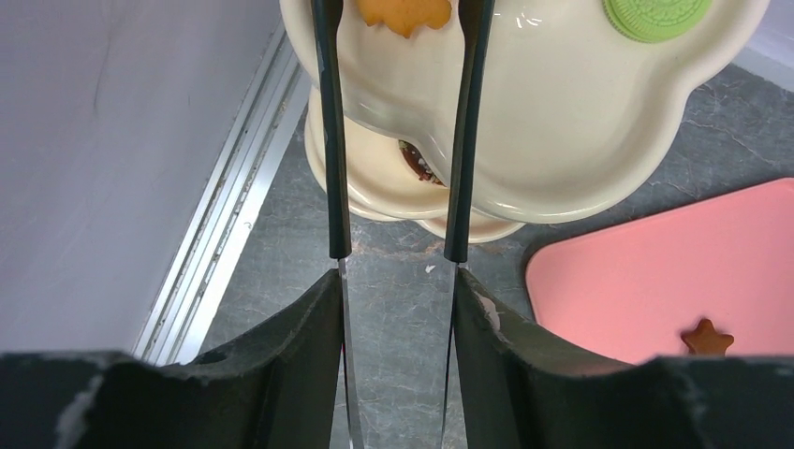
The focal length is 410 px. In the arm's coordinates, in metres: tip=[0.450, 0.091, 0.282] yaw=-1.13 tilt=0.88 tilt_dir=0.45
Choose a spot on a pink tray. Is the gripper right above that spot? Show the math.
Pink tray: pixel (626, 282)
Where the gripper would land: (401, 244)
Gap right in the picture ≈ 0.233 m
Gap up in the picture ≈ -0.041 m
Picture right, in the arm's axes = (cos(yaw), sin(yaw)) = (cos(-1.13), sin(-1.13)) = (0.427, -0.904)
Picture up, in the arm's axes = (-sin(yaw), cos(yaw)) = (0.904, 0.427)
Move = gap right · picture right + gap up · picture up = 0.233 · (0.427, -0.904) + (-0.041) · (0.904, 0.427) = (0.062, -0.228) m
Goal = tip + move = (0.450, 0.091) + (0.062, -0.228) = (0.512, -0.137) m
Length of the move = √(0.062² + (-0.228)²) = 0.236 m
Lined up (within 0.02 m)? 0.236 ≥ 0.02, so no
